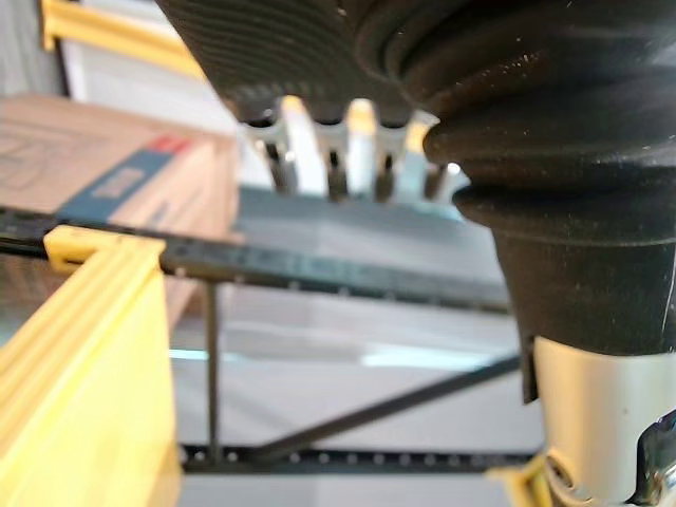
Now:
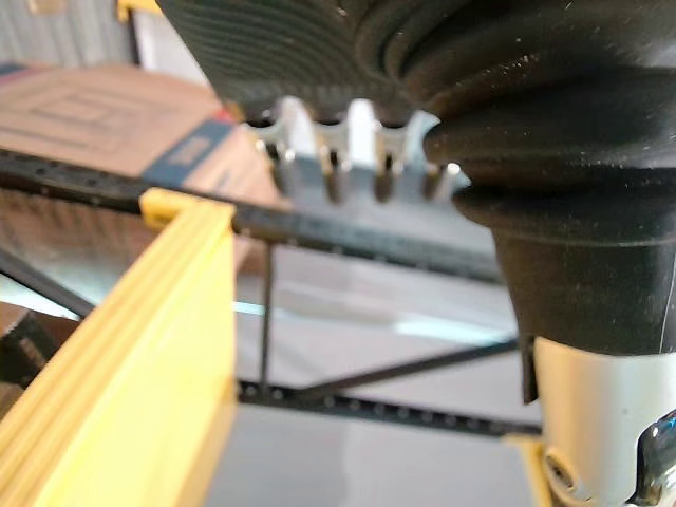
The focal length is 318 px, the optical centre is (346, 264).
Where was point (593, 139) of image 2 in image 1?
on the gripper
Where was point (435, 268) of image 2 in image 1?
[403, 298]
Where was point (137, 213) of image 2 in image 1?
[43, 256]
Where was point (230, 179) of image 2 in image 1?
[169, 211]
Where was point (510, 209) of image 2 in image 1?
on the gripper
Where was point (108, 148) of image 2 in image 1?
[17, 182]
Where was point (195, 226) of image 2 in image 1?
[115, 268]
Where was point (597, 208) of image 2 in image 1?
on the gripper
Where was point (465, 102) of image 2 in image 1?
on the gripper
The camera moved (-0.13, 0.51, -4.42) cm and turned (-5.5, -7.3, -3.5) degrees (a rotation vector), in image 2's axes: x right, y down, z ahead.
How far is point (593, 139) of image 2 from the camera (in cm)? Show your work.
Match in image 1: it moves with the camera, so can't triangulate
Depth ~ 5.0 cm
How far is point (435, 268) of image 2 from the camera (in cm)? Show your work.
Match in image 1: (403, 298)
Lens distortion: small
Corrected for the turn = (403, 298) rotated by (5.5, 7.3, 3.5) degrees = (444, 273)
Parallax in x = 444 - 435 = 9 px, too small to triangulate
Depth ~ 43.3 cm
